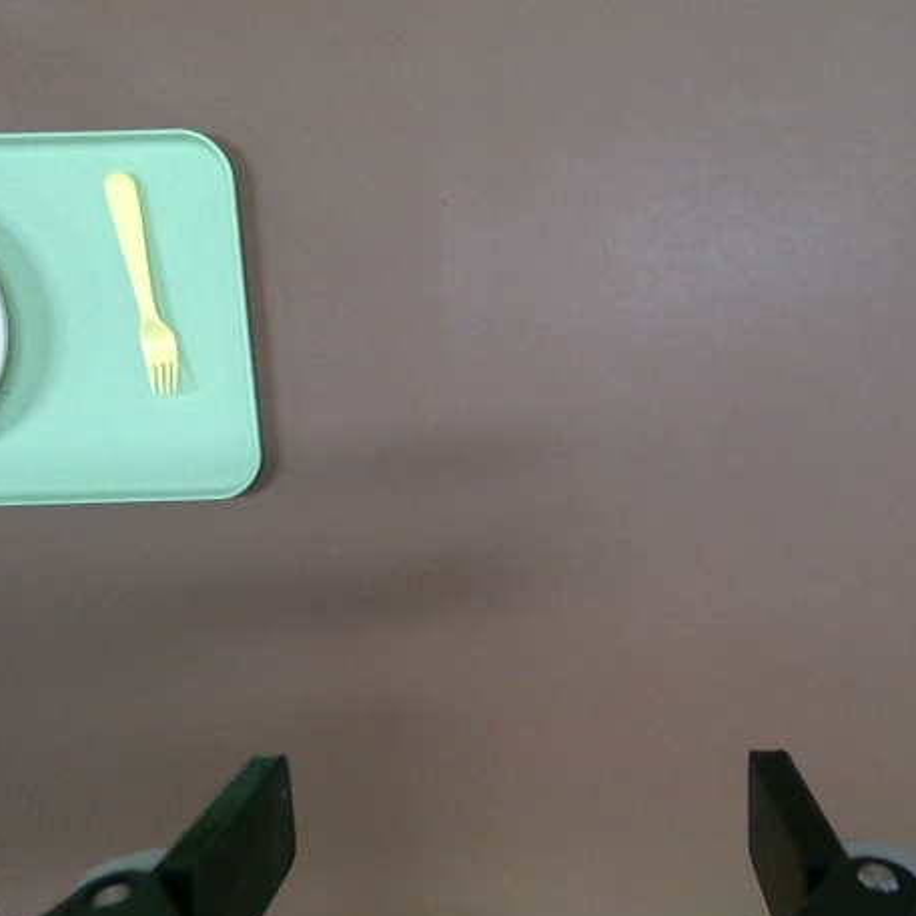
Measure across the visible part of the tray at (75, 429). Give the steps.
Physical span ≈ 26.8 cm
Edge pixels: (85, 134), (93, 500)
Apparent span = sqrt((93 - 85)^2 + (500 - 134)^2) = 366 px
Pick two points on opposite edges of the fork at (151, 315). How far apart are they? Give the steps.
Physical span ≈ 16.1 cm
Edge pixels: (118, 171), (170, 394)
Apparent span = sqrt((170 - 118)^2 + (394 - 171)^2) = 229 px
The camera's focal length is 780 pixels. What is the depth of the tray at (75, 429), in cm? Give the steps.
Distance from the camera = focal length * physical span / apparent span = 780 * 26.8 / 366 = 57.1 cm
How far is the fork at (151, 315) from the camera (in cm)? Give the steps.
Distance from the camera = focal length * physical span / apparent span = 780 * 16.1 / 229 = 54.8 cm
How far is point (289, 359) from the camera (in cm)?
58.0
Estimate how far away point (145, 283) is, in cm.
56.5
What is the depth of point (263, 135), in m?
0.55
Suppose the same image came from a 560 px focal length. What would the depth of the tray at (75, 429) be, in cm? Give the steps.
Distance from the camera = focal length * physical span / apparent span = 560 * 26.8 / 366 = 41.0 cm
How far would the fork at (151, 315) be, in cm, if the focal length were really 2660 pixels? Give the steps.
Distance from the camera = focal length * physical span / apparent span = 2660 * 16.1 / 229 = 187.0 cm
